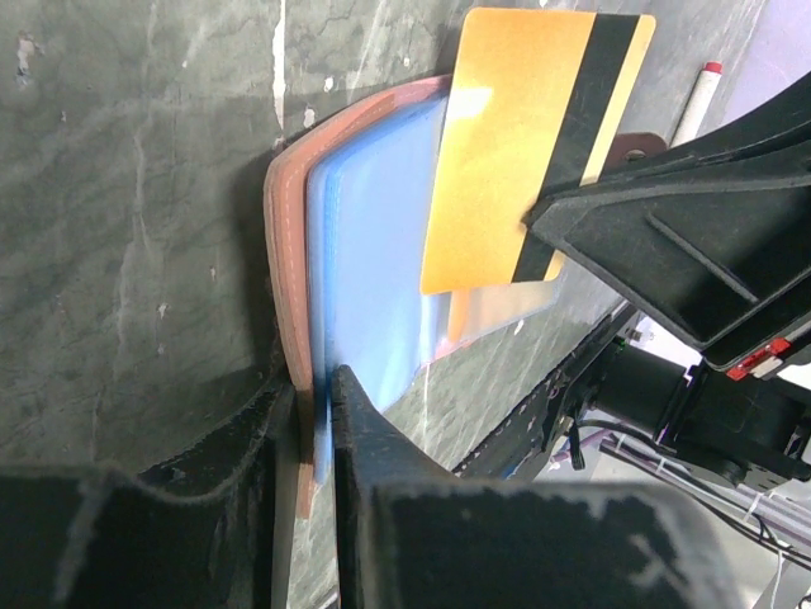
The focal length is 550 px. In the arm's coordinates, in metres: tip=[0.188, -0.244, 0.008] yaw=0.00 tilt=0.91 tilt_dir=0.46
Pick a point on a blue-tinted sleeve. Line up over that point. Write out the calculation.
Blue-tinted sleeve: at (379, 254)
Where the gripper would land: (298, 362)
Offset right in the picture ≈ 0.018 m
Offset up in the picture ≈ 0.031 m
Picture right, in the arm's axes = (cos(yaw), sin(yaw)) = (cos(0.00), sin(0.00)) = (1.000, 0.000)
Picture up, in the arm's axes = (-sin(yaw), cos(yaw)) = (0.000, 1.000)
Move = offset right × picture right + offset up × picture up = 0.018 × (1.000, 0.000) + 0.031 × (0.000, 1.000) = (0.018, 0.031) m
Goal = tip + move = (0.188, -0.244) + (0.018, 0.031) = (0.206, -0.213) m
Distance to move = √(0.018² + 0.031²) = 0.036 m
Lined up before the move (within 0.02 m)? 0.036 ≥ 0.02, so no
